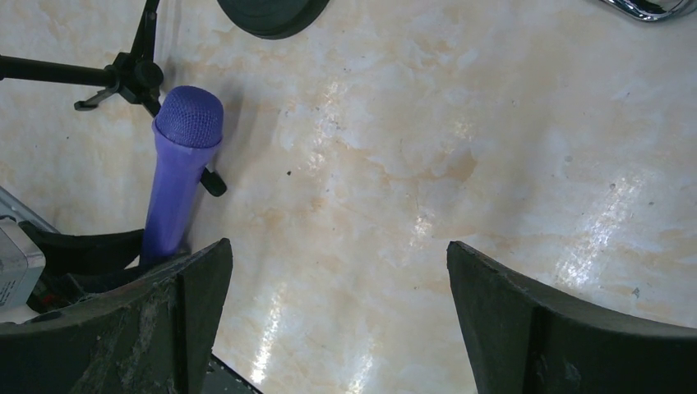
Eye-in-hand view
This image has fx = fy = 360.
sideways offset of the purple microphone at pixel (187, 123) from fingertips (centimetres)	left: 11
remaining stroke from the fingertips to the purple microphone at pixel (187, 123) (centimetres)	12
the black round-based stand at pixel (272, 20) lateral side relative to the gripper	left
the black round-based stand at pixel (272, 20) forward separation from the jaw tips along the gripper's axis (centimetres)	18
